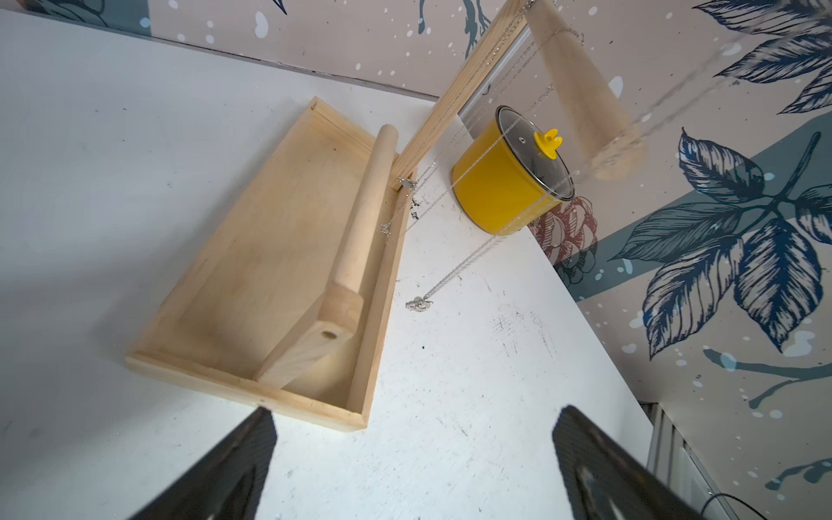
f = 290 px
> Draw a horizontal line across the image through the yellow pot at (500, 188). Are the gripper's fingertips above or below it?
Below.
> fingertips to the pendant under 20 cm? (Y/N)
N.
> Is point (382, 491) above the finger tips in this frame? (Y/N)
N.
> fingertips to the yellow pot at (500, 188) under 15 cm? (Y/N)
N.
